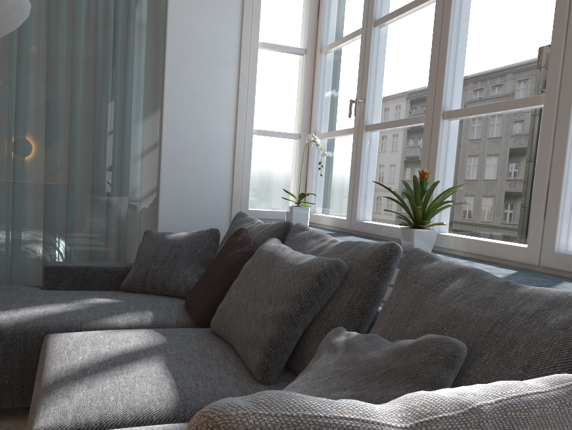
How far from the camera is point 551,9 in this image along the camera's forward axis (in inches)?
932

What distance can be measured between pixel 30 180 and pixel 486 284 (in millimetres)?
2738

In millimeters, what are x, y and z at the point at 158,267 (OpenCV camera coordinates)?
(-653, 267, 2970)

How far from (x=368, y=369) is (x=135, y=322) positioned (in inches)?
57.3

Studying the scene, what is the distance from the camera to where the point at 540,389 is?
605mm

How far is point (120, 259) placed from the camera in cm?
345

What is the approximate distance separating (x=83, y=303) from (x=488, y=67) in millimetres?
25498

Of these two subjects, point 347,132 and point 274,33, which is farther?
point 274,33

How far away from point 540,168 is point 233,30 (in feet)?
7.39

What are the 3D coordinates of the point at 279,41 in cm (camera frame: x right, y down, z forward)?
(-36, -890, 3077)

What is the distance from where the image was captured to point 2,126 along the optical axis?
3.20 metres

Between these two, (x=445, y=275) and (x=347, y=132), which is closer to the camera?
(x=445, y=275)

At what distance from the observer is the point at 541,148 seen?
6.30 ft

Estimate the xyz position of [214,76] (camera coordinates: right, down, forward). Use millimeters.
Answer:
(-431, -835, 3580)

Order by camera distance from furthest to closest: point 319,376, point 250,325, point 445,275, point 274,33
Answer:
1. point 274,33
2. point 250,325
3. point 445,275
4. point 319,376

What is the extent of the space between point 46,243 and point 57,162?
46 centimetres

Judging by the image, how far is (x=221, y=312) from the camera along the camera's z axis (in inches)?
85.5

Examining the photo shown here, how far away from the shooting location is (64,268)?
300 cm

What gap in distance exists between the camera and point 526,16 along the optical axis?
24.2m

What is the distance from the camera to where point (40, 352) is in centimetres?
209

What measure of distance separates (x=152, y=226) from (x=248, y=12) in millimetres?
1416

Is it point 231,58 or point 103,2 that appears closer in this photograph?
point 103,2

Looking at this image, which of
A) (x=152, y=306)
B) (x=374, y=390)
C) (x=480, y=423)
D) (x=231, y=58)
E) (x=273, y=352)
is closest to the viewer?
(x=480, y=423)
